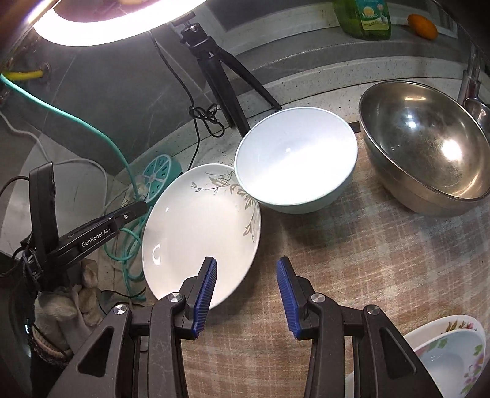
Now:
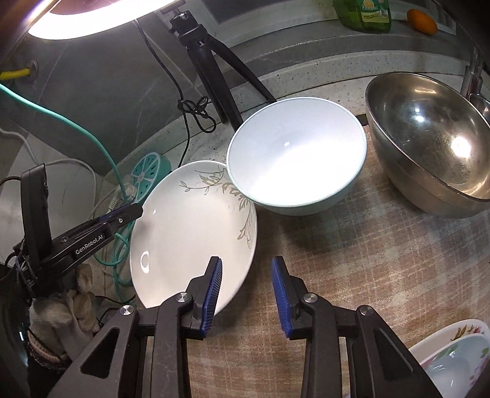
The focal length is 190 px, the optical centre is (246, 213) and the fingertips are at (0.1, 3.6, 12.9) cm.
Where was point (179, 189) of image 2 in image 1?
[190, 189]
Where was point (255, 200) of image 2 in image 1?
[260, 200]
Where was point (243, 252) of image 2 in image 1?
[248, 246]
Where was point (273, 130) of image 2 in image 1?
[276, 137]
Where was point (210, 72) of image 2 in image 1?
[219, 81]
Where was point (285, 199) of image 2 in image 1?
[284, 199]
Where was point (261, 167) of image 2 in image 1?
[265, 170]
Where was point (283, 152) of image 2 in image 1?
[285, 157]
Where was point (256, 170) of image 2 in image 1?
[260, 173]
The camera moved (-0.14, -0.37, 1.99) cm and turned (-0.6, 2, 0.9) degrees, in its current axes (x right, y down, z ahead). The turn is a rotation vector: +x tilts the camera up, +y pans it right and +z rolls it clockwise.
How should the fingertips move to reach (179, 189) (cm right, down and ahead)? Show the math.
Same point in image 1: (190, 189)
Lens distortion: small
Without the rotation = (190, 189) rotated by (0.6, -2, -0.9) degrees = (182, 188)
Shift in x = 182 - 179 = 3 px, too small to triangulate
Depth ≈ 23.4 cm
Right of the camera ≈ -8.6 cm
Down from the camera ≈ -3.0 cm
Offset = (right, down, depth) - fingertips = (-8.6, -3.0, 23.4) - (0.1, 3.6, 12.9) = (-8.7, -6.6, 10.5) cm
Between the fingers? no
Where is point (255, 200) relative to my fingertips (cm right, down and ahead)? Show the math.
Same point in image 1: (260, 200)
Lens distortion: small
Without the rotation = (260, 200) rotated by (0.6, -2, -0.9) degrees = (253, 198)
Shift in x = 253 - 255 = -2 px, too small to triangulate
Depth ≈ 12.3 cm
Right of the camera = (x - centre x) × depth / focal length = (255 - 246) × 12.3 / 190 = 0.6 cm
Down from the camera = (y - centre y) × depth / focal length = (200 - 213) × 12.3 / 190 = -0.8 cm
Offset = (right, down, depth) - fingertips = (0.6, -0.8, 12.3) - (0.1, 3.6, 12.9) = (0.5, -4.4, -0.6) cm
Between the fingers? no
